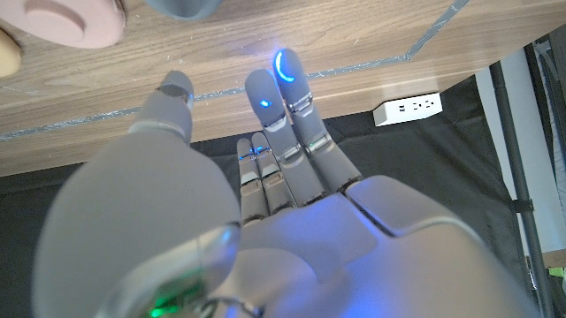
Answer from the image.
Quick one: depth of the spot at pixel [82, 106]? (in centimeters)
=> 28.1 centimeters, roughly.
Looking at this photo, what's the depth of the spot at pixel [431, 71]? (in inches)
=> Approximately 14.6 inches.
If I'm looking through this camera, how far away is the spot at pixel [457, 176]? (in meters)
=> Maybe 0.509 meters.
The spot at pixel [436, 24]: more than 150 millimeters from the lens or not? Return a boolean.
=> True
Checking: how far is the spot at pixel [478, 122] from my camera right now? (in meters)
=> 0.495 meters, roughly.
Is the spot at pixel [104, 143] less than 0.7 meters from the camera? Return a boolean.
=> True
